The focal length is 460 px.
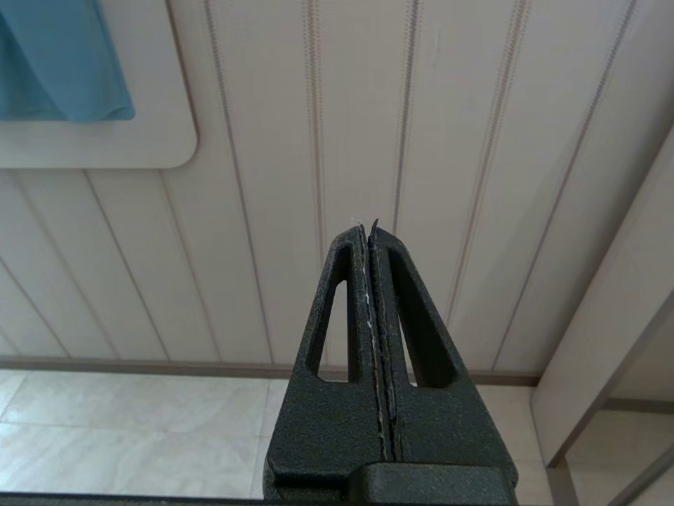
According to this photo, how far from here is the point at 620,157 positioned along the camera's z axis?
2.064 ft

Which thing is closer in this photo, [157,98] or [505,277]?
[157,98]

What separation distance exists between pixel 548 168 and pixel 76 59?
62.1 centimetres

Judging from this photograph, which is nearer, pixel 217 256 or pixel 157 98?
pixel 157 98

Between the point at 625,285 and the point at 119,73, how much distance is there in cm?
73.6

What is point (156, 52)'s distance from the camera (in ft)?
1.73

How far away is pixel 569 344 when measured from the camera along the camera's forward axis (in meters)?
0.81

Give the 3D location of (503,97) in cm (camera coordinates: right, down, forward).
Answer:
(21.1, -19.8, 57.6)

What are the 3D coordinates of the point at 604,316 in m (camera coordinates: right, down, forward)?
(0.410, 0.098, 0.694)

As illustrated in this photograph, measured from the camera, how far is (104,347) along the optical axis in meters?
0.96

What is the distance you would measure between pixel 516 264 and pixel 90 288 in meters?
0.78

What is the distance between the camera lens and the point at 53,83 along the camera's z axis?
51.5 centimetres

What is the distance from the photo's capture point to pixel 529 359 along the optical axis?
950 millimetres

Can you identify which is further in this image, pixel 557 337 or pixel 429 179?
pixel 557 337

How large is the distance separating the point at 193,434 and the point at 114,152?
1.920 ft

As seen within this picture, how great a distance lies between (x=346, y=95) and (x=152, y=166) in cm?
29.5

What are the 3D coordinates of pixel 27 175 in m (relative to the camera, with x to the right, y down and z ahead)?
(-0.471, -0.118, 0.664)

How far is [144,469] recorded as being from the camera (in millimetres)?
856

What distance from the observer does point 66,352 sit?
981 millimetres

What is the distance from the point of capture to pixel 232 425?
918 millimetres

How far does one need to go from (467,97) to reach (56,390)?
1.03 metres
